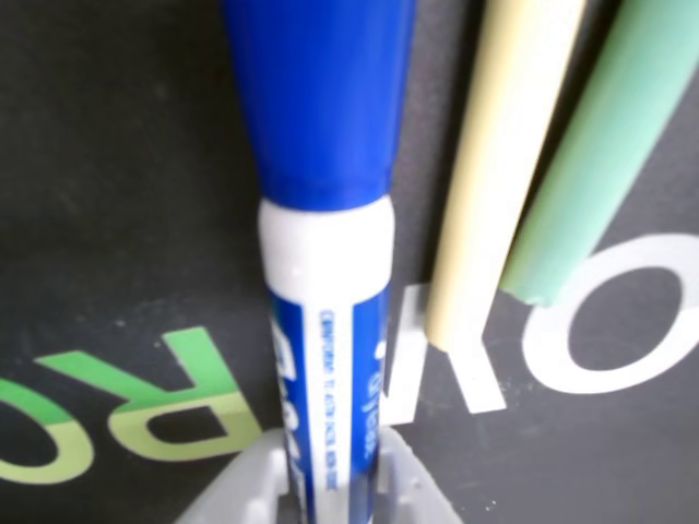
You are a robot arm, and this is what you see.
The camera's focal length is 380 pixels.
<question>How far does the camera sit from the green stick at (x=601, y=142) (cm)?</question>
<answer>4.5 cm</answer>
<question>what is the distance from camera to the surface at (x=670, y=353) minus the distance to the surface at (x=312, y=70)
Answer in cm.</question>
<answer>4.6 cm</answer>
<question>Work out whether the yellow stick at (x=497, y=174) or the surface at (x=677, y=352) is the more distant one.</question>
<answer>the surface at (x=677, y=352)</answer>
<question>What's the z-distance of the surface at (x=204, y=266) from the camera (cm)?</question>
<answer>6.2 cm</answer>
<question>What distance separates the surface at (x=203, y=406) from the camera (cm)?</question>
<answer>8.2 cm</answer>
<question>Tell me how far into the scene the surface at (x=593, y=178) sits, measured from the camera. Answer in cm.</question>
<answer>4.7 cm</answer>
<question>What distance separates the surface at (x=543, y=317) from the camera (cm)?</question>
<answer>7.2 cm</answer>
